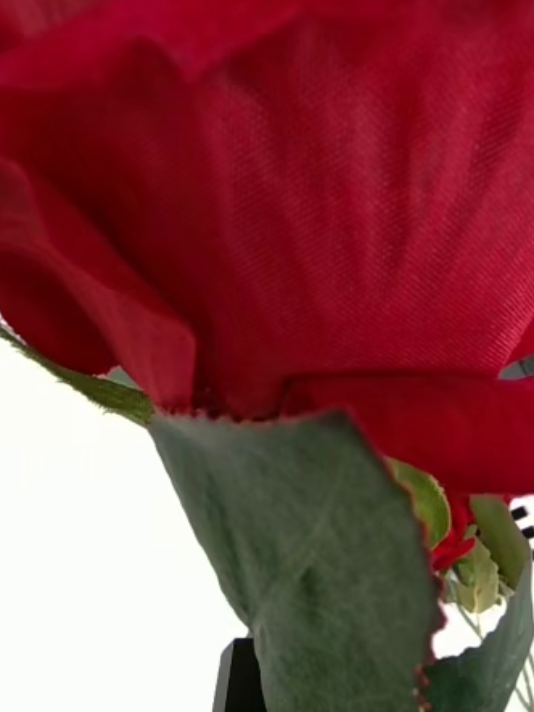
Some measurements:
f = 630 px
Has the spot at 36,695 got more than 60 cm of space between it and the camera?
no
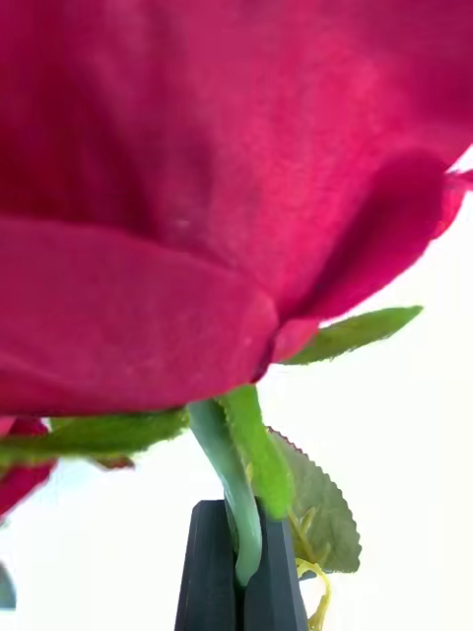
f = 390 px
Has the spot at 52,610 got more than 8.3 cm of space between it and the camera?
yes
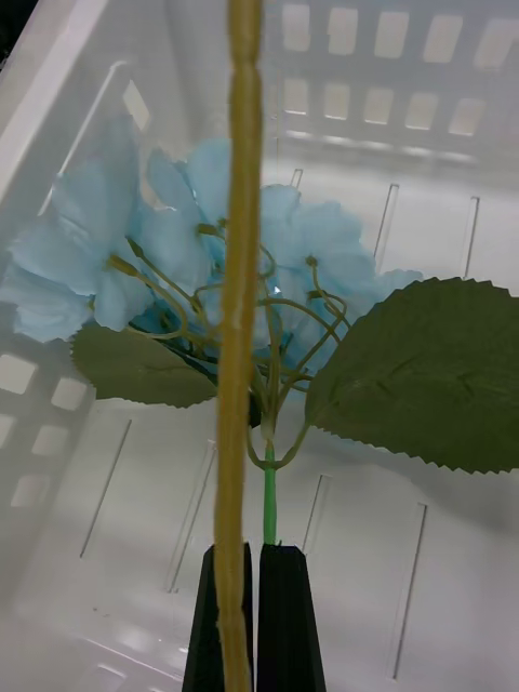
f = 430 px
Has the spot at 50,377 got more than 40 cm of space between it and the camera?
no
